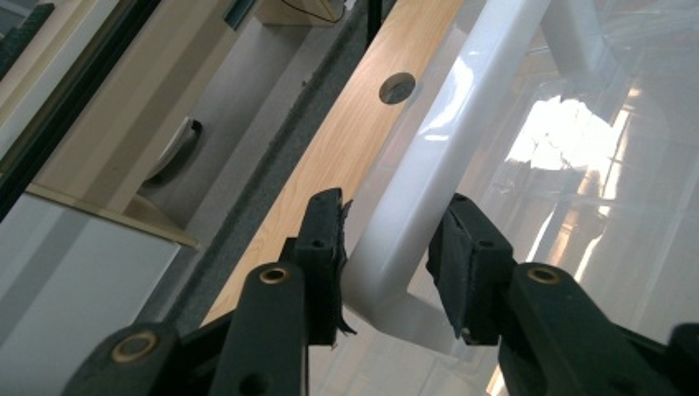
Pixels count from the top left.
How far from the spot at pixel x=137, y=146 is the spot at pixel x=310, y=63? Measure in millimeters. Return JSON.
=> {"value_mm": 794}
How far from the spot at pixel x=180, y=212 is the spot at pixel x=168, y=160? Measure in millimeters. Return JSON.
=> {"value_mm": 298}
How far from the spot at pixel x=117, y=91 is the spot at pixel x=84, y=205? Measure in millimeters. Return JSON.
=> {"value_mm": 379}
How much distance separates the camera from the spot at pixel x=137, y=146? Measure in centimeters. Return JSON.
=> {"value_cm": 121}
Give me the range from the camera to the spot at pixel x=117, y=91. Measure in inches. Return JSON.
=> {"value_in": 44}
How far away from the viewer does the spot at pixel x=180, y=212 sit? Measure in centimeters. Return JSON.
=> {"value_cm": 163}
